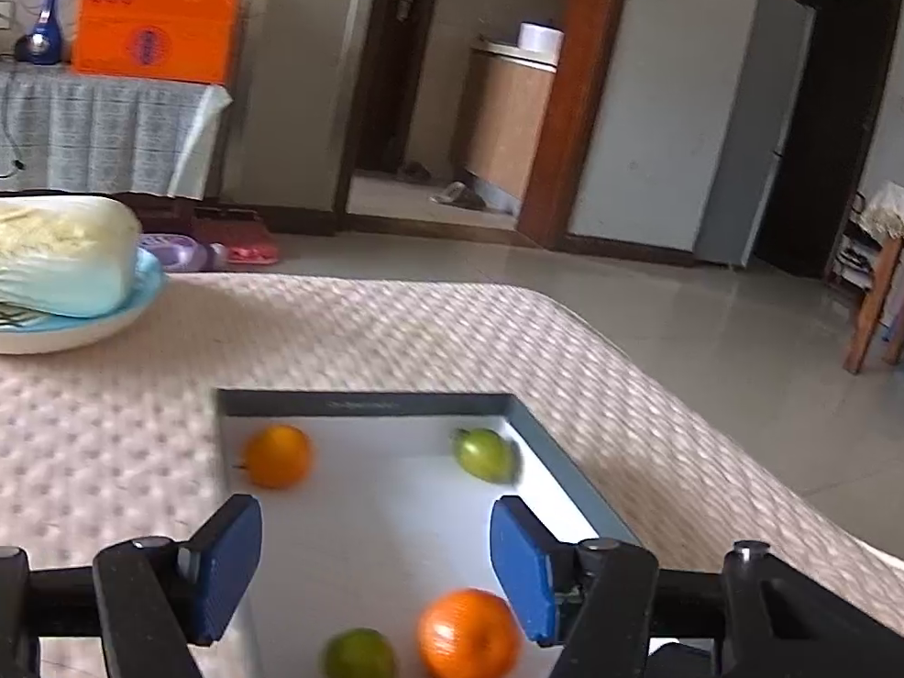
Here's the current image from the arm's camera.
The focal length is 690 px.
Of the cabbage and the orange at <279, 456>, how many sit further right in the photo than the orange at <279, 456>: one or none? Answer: None.
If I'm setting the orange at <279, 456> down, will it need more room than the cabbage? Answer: No.
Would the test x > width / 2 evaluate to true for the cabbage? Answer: No.
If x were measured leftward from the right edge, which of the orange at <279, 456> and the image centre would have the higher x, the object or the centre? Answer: The object.
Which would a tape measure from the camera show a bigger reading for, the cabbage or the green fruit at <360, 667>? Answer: The cabbage.
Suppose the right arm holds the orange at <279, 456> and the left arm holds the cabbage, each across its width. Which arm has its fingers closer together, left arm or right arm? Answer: Right arm.
